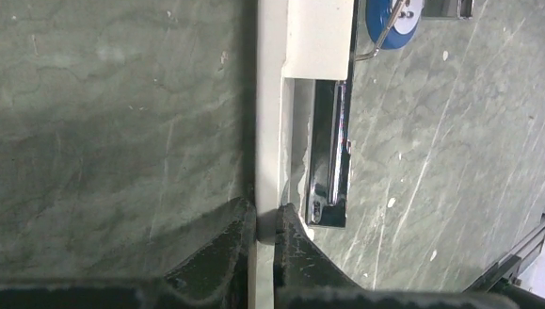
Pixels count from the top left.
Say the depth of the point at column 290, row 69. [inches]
5 inches
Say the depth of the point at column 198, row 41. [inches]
5 inches
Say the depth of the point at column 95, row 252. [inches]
5 inches
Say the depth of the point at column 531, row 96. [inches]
16 inches
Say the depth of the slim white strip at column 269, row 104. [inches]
5 inches
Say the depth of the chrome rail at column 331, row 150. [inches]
5 inches
